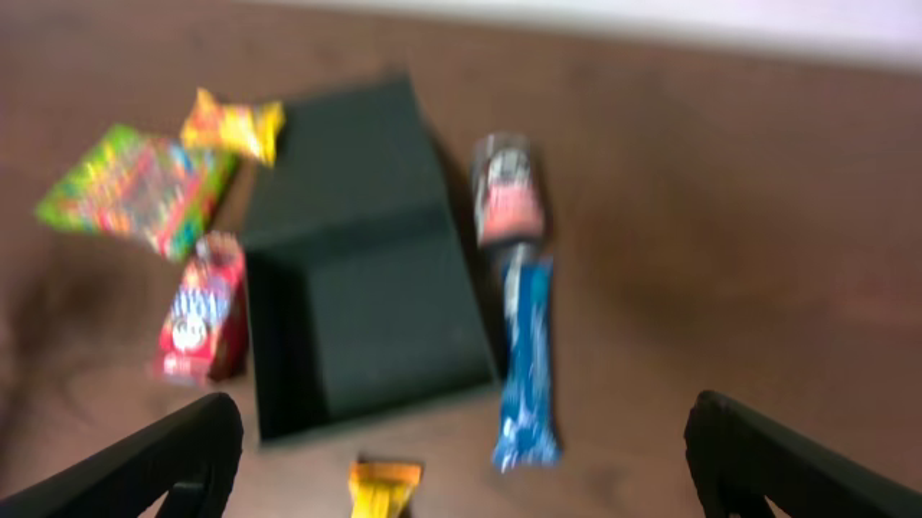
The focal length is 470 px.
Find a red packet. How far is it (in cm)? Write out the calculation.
Location: (203, 333)
Opposite edges: (193, 381), (230, 235)
Apparent size = √((230 − 193)² + (381 − 235)²) = 151 px
Real size ≈ 15.3 cm
Depth = focal length × real size ÷ apparent size = 470 × 15.3 ÷ 151 = 47.6 cm
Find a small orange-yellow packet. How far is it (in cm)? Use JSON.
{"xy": [235, 128], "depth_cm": 56.1}
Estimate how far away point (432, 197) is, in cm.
44.6
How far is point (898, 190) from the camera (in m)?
0.497
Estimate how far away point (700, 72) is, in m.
0.577
